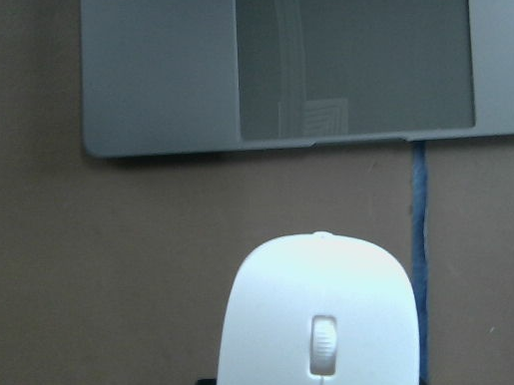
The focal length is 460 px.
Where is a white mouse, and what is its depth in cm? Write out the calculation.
Location: (322, 313)
Opposite edges: (227, 310), (415, 310)
Apparent size = 415 - 227 = 188 px
Real size ≈ 5.2 cm
Depth = focal length × real size / apparent size = 460 × 5.2 / 188 = 12.7 cm
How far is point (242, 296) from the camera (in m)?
0.129
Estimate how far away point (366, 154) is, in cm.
27.1
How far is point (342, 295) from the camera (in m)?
0.126
